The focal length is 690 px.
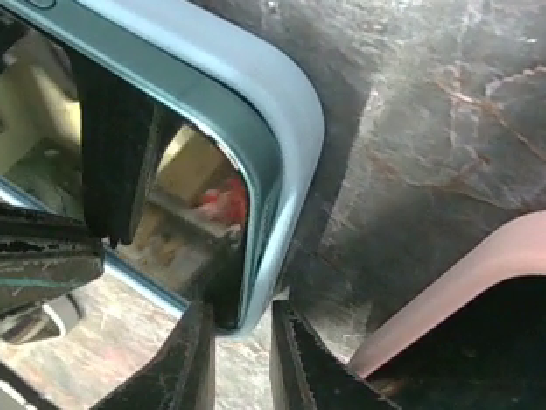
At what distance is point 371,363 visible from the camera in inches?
4.86

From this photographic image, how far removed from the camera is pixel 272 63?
0.103 metres

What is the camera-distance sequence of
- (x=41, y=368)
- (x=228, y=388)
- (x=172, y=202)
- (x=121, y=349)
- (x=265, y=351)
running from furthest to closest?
(x=41, y=368) → (x=121, y=349) → (x=228, y=388) → (x=265, y=351) → (x=172, y=202)

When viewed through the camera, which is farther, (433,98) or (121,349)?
(121,349)

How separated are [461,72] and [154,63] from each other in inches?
1.71

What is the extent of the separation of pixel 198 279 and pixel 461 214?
0.187 feet

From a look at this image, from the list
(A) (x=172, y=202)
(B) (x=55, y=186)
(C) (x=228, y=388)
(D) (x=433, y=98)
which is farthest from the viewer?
(C) (x=228, y=388)

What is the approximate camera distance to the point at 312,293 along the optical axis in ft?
0.466

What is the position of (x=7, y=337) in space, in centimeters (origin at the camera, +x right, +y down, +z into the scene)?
(-10.0, 5.0, 25.4)

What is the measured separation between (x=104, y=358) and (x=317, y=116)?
156 mm

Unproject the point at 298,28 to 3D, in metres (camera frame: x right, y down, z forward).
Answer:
(0.004, -0.026, 0.103)

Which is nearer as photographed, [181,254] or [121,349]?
[181,254]

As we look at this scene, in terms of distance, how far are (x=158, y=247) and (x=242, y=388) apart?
65 millimetres

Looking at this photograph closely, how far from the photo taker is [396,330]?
0.386 feet

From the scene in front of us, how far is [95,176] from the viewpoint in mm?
133

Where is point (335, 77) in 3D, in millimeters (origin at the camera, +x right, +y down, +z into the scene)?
(9, -19, 105)

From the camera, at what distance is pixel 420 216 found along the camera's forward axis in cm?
11.2

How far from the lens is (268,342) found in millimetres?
164

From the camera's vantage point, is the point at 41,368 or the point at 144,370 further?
the point at 41,368

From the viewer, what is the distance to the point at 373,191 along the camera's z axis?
115 millimetres

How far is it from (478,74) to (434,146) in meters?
0.014

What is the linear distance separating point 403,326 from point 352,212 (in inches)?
0.84

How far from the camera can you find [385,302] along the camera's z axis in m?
0.130
